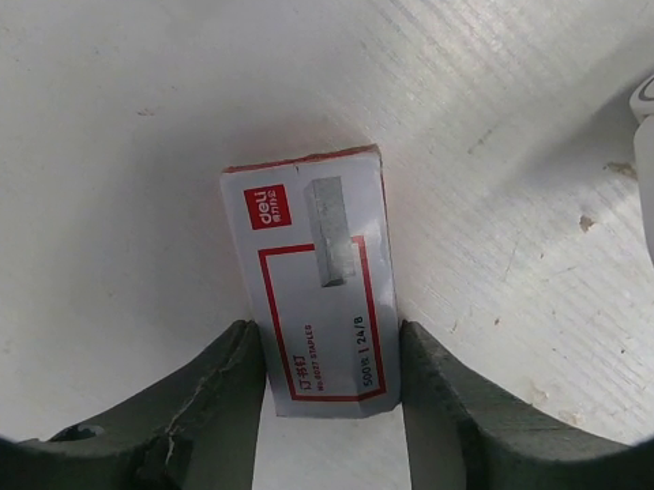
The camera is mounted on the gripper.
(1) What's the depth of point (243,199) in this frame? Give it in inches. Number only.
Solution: 5.0
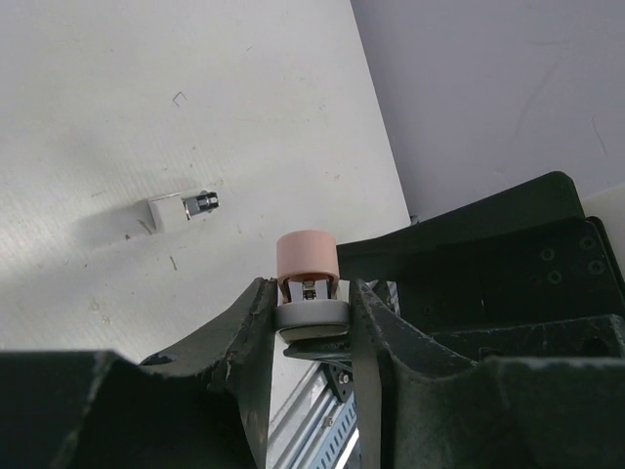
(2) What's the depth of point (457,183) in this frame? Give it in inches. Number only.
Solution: 26.8
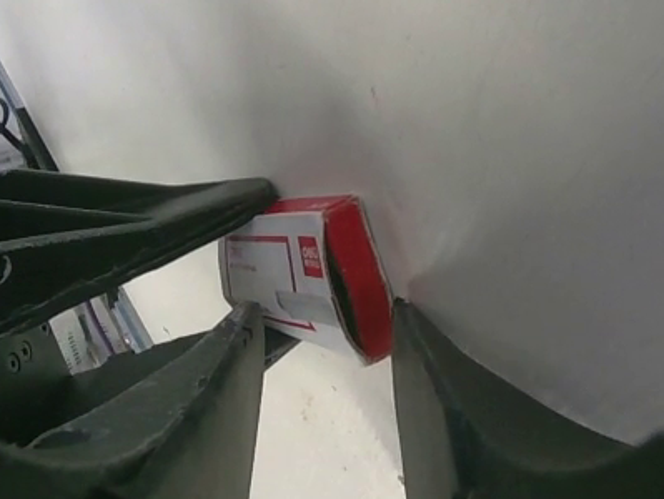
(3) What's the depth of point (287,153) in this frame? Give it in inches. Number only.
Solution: 6.9
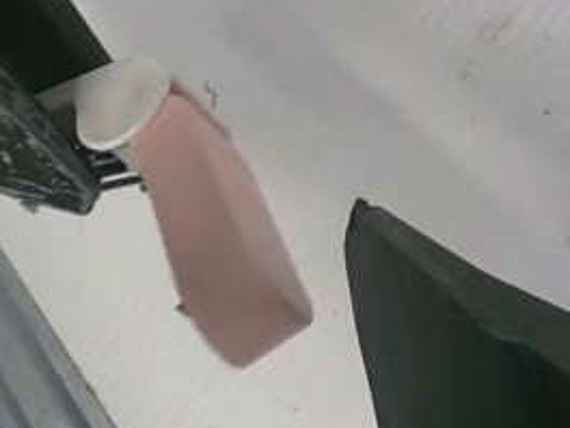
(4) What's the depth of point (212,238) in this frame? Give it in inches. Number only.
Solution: 6.9
